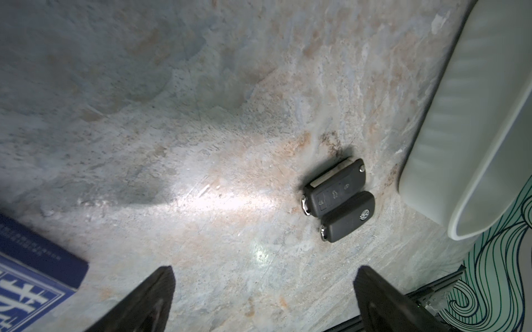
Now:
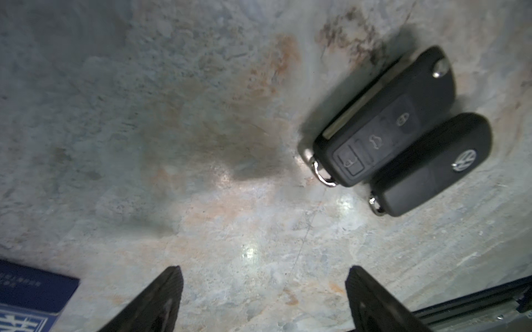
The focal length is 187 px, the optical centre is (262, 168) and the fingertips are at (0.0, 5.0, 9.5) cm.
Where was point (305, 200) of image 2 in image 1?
[287, 223]
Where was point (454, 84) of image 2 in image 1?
[365, 176]
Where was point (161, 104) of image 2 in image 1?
[239, 142]
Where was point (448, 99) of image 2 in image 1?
[363, 182]
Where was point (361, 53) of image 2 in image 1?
[333, 150]
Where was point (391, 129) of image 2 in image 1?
[341, 190]
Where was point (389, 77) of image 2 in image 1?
[343, 165]
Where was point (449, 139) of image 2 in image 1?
[360, 201]
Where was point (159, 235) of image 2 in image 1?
[186, 230]
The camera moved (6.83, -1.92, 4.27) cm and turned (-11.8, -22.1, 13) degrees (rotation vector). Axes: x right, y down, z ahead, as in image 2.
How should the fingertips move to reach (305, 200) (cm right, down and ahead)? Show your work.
Match in image 1: (287, 223)
Lens distortion: small
Corrected for the turn = (287, 223) rotated by (11.8, 22.1, -13) degrees = (375, 171)
Shift in x = 375 − 305 = 70 px
Pixels from centre = 375 − 262 = 113 px
Depth = (focal length × move right − pixels from centre × move ahead) / shift = (187 × 6.83 − 113 × 4.27) / 70 = (1277.21 − 482.51) / 70 = 794.7 / 70 = 11.4 cm
Right of the camera = (x − centre x) × depth / focal length = (305 − 262) × 11.4 / 187 = 2.6 cm
Down from the camera = (y − centre y) × depth / focal length = (200 − 168) × 11.4 / 187 = 2.0 cm
Offset = (right, down, depth) − fingertips = (2.6, 2.0, 11.4) − (0.0, 5.0, 9.5) = (2.6, -3.0, 1.9) cm
Between the fingers? no
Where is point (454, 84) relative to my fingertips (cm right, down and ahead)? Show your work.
Match in image 1: (365, 176)
Lens distortion: small
Corrected for the turn = (365, 176) rotated by (11.8, 22.1, -13) degrees = (492, 88)
Shift in x = 492 − 454 = 38 px
Pixels from centre = 492 − 262 = 230 px
Depth = (focal length × move right − pixels from centre × move ahead) / shift = (187 × 6.83 − 230 × 4.27) / 38 = (1277.21 − 982.1) / 38 = 295.11 / 38 = 7.8 cm
Right of the camera ≈ 8.1 cm
Down from the camera ≈ -3.3 cm
Offset = (right, down, depth) − fingertips = (8.1, -3.3, 7.8) − (0.0, 5.0, 9.5) = (8.1, -8.3, -1.7) cm
Between the fingers? no
